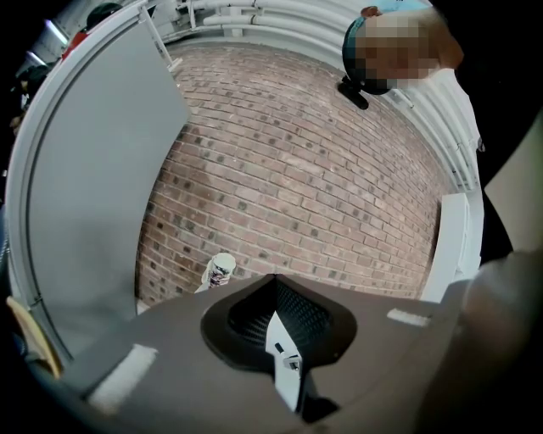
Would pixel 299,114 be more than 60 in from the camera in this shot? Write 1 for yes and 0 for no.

0

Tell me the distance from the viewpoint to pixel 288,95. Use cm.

approximately 59.3 cm

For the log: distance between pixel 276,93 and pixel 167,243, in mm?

approximately 1005 mm

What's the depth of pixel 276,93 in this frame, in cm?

approximately 58.7 cm

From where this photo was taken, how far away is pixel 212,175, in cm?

approximately 55.1 cm

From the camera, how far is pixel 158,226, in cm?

approximately 51.8 cm

